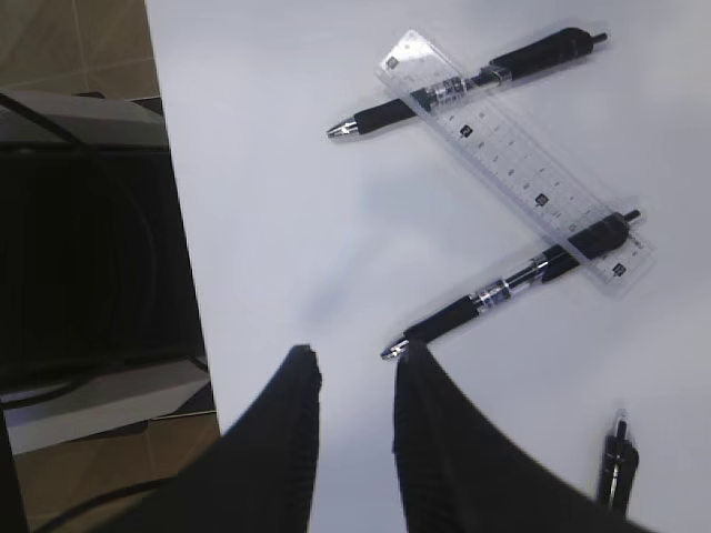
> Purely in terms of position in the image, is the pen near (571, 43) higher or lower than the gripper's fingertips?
higher
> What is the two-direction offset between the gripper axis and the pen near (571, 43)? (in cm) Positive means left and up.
[-11.3, 5.1]
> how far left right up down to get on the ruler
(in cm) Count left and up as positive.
[-7.8, 0.1]
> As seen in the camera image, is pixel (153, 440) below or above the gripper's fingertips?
below
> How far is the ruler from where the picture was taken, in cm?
27.4
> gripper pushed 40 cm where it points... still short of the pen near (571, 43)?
nope
